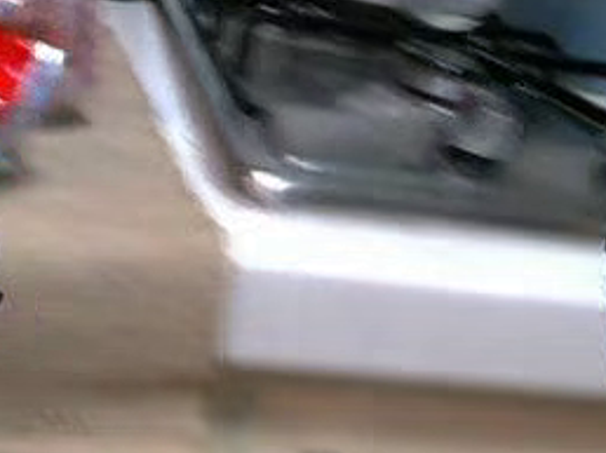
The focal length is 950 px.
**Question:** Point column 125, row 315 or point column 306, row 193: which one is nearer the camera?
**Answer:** point column 125, row 315

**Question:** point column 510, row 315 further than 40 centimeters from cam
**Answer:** no

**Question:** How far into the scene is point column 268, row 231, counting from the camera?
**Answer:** 32.1 centimeters

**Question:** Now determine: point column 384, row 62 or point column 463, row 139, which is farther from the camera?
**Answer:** point column 384, row 62

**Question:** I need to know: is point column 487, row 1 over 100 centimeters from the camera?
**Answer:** no

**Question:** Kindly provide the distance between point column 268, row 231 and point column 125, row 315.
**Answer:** 6.0 centimeters

